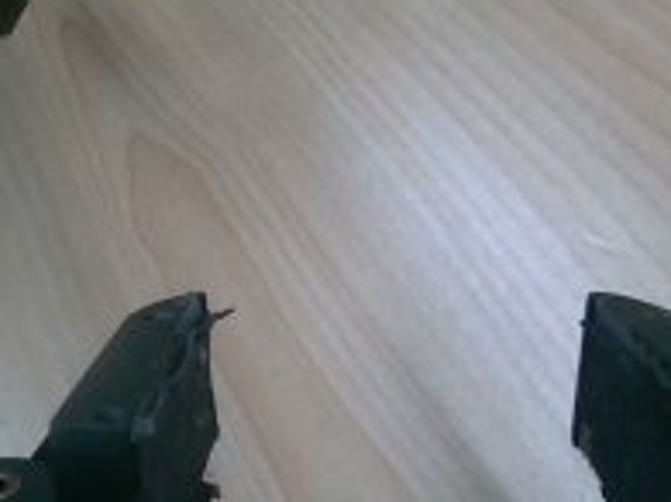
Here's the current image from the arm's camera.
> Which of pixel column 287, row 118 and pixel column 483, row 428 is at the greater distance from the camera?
Pixel column 287, row 118 is the farther one.
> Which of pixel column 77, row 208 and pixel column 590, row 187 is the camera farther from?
Pixel column 77, row 208 lies farther out.
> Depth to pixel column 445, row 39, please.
I'd estimate 21.3 centimeters.
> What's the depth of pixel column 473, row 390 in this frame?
16.4 centimeters.
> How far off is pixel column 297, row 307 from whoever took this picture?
I'd say 18.2 centimeters.
